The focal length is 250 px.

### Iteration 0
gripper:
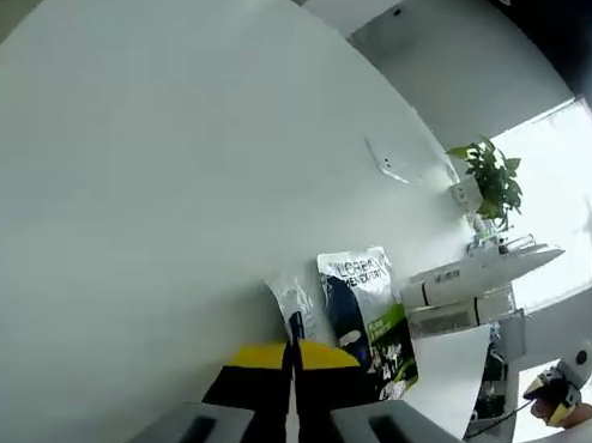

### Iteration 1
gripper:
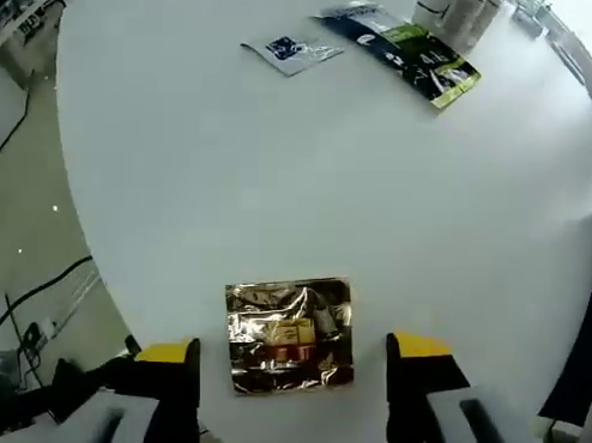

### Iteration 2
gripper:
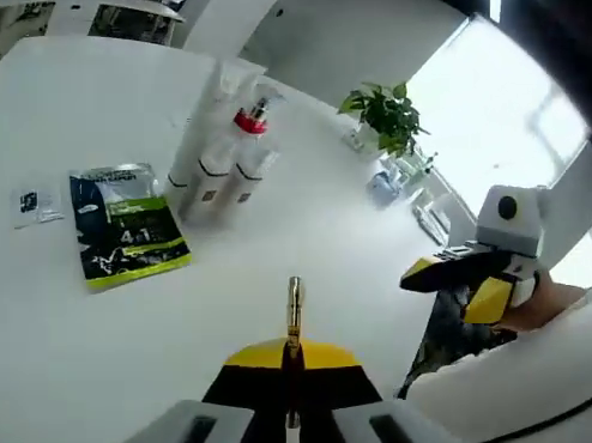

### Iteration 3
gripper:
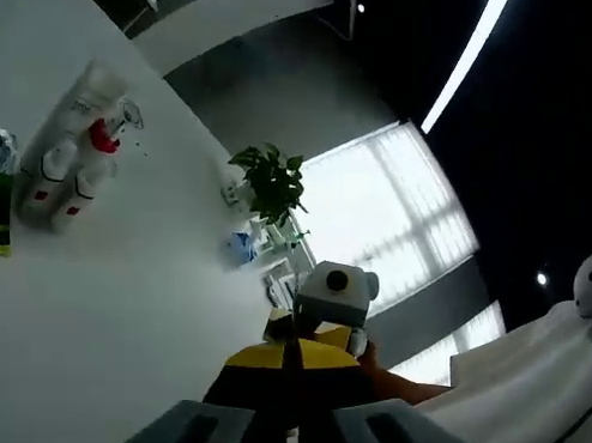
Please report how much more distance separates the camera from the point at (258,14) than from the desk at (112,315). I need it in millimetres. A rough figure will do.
1748 mm
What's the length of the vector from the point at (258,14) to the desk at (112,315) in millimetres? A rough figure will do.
2895 mm
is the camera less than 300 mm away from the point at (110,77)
Yes
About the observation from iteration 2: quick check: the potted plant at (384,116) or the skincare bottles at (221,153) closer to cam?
The skincare bottles
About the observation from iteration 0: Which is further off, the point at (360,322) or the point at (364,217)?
The point at (364,217)
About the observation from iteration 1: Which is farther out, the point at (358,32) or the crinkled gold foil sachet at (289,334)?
The point at (358,32)
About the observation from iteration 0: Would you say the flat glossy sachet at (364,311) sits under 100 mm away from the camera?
No
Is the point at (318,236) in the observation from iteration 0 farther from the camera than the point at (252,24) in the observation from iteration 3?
No
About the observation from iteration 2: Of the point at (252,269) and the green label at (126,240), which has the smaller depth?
The green label at (126,240)
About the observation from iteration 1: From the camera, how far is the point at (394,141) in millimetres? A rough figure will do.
159 mm
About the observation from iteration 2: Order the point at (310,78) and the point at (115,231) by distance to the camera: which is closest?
The point at (115,231)
